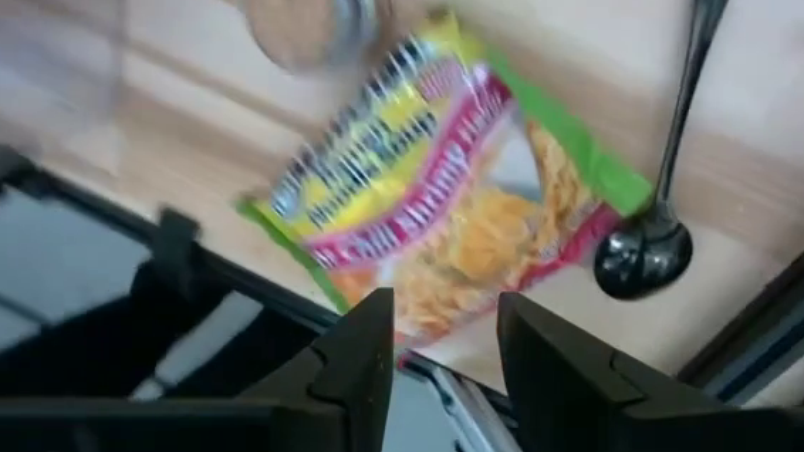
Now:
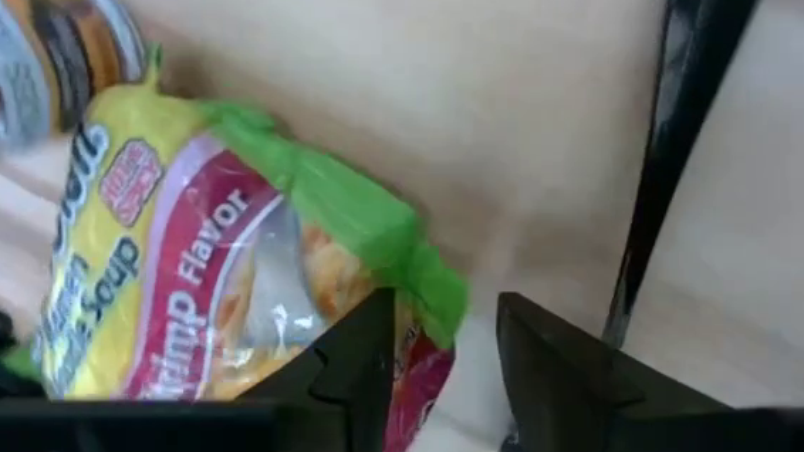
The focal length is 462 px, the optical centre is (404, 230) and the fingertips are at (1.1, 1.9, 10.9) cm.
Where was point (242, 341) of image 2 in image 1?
[484, 181]
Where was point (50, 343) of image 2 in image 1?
[326, 183]
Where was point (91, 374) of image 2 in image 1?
[370, 198]
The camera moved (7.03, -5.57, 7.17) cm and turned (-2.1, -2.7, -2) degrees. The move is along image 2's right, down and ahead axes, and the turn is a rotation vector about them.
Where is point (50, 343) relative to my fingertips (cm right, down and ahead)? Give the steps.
Match in image 1: (326, 183)
Lens distortion: small
Without the rotation = (326, 183) rotated by (2.1, 2.7, 2) degrees = (350, 164)
Parallax in x = 350 - 50 = 300 px
Pixels from centre = 350 - 404 = -54 px
Depth = (focal length * move right - pixels from centre * move ahead) / parallax = (462 * 7.03 - (-54) * 7.17) / 300 = (3247.86 - (-387.18)) / 300 = 3635.04 / 300 = 12.1 cm
Right of the camera = (x - centre x) * depth / focal length = (50 - 404) * 12.1 / 462 = -9.3 cm
Down from the camera = (y - centre y) * depth / focal length = (343 - 230) * 12.1 / 462 = 3.0 cm
From the fingertips = (right, down, depth) - fingertips = (-9.3, 3.0, 12.1) - (1.1, 1.9, 10.9) = (-10.4, 1.1, 1.2) cm
Would closing now pinch that exact spot? no
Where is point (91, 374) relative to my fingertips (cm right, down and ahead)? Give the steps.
Match in image 1: (370, 198)
Lens distortion: small
Without the rotation = (370, 198) rotated by (2.1, 2.7, 2) degrees = (393, 180)
Parallax in x = 393 - 91 = 302 px
Pixels from centre = 393 - 404 = -11 px
Depth = (focal length * move right - pixels from centre * move ahead) / parallax = (462 * 7.03 - (-11) * 7.17) / 302 = (3247.86 - (-78.87)) / 302 = 3326.73 / 302 = 11.0 cm
Right of the camera = (x - centre x) * depth / focal length = (91 - 404) * 11.0 / 462 = -7.5 cm
Down from the camera = (y - centre y) * depth / focal length = (374 - 230) * 11.0 / 462 = 3.4 cm
From the fingertips = (right, down, depth) - fingertips = (-7.5, 3.4, 11.0) - (1.1, 1.9, 10.9) = (-8.6, 1.5, 0.1) cm
Would closing now pinch that exact spot? no
